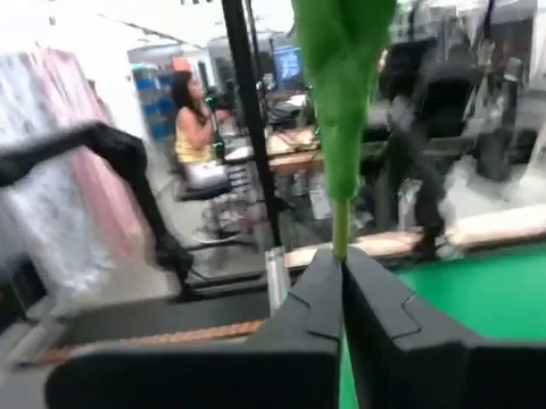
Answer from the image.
Depth of the spot at (205, 243) from the viewer? I need it in m. Return JSON.
Answer: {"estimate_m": 3.02}
Determine the distance from the spot at (352, 69) to the spot at (31, 373). I need it in m. Return JSON.
Answer: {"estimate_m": 2.51}
What is the depth value of the spot at (300, 128)? I need it in m. Return JSON.
Answer: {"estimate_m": 2.73}
Between the spot at (205, 243) and the spot at (300, 128), how far is it? I need it in m. Return JSON.
Answer: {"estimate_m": 1.19}
How far away does the spot at (49, 240) sit from the point where this was shot? I need it in m. Return JSON.
Answer: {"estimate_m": 2.60}
